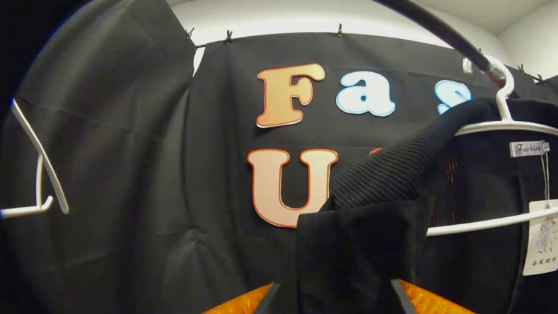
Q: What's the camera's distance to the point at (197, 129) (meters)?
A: About 0.934m.
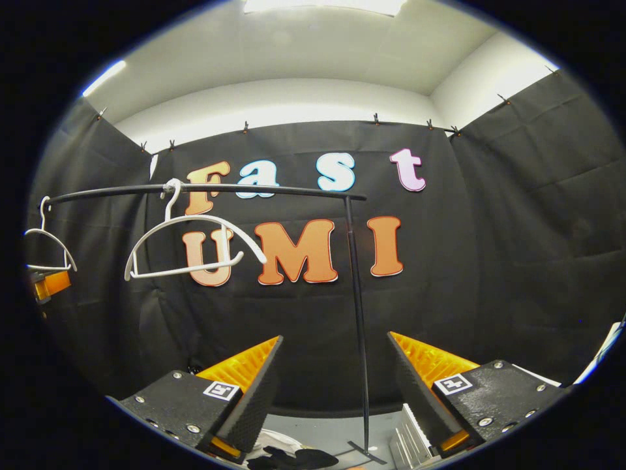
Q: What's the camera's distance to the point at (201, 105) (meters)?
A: About 1.573m.
